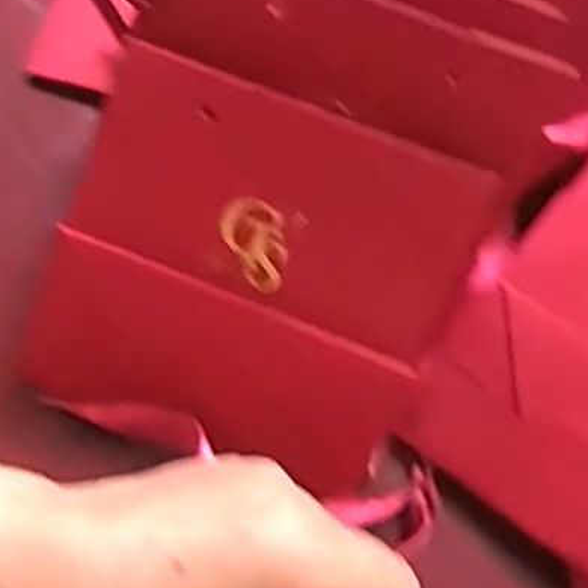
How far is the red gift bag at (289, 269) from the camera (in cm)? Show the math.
Edges: (71, 208), (430, 342)
Physical span ≈ 14.4 cm
Apparent span = √((430 - 71)² + (342 - 208)²) = 383 px
Focal length ≈ 860 px
Distance from the camera = focal length · physical span / apparent span = 860 · 14.4 / 383 = 32.3 cm
